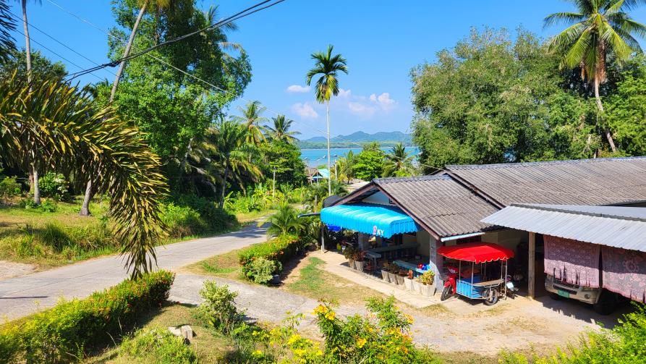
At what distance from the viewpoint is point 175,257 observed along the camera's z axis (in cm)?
1866

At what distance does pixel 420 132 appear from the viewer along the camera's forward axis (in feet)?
117

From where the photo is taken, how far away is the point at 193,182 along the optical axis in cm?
4216

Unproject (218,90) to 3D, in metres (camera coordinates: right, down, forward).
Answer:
(-6.64, -5.85, 26.03)

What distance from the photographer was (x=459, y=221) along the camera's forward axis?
14.2 m

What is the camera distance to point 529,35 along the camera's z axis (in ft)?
117

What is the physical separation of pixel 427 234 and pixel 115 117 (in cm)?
1515

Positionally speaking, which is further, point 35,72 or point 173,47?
point 173,47

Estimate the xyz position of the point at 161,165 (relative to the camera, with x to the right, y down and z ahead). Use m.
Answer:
(-2.42, -0.25, 6.14)

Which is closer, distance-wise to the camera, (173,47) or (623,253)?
(623,253)

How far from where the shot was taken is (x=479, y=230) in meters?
13.9

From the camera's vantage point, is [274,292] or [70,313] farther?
[274,292]

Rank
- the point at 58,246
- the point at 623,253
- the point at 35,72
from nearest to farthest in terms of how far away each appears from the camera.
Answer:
the point at 35,72, the point at 623,253, the point at 58,246

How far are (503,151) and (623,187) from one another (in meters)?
14.1

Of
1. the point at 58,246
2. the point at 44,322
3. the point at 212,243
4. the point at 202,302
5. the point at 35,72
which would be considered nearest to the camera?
the point at 35,72

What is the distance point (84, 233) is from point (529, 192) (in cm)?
1947

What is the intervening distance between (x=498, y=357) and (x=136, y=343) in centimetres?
796

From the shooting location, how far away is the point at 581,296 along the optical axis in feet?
39.3

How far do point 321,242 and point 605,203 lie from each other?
13364mm

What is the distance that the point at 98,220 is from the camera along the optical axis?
827 inches

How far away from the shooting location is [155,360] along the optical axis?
7.27 meters

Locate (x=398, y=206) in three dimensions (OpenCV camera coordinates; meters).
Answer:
(2.81, 0.91, 15.12)

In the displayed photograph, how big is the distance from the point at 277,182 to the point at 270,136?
9.45m
